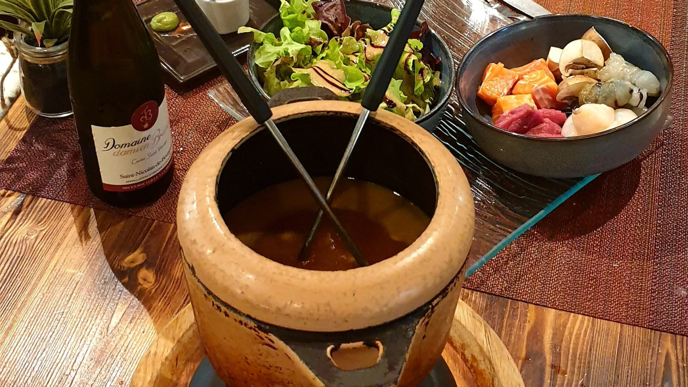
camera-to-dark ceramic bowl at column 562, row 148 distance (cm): 73.9
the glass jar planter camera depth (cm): 77.4
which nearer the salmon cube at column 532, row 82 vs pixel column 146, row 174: pixel column 146, row 174
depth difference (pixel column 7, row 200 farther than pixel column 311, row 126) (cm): 19.3
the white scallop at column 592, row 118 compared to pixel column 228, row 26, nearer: white scallop at column 592, row 118
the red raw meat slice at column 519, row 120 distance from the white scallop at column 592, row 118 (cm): 6.2
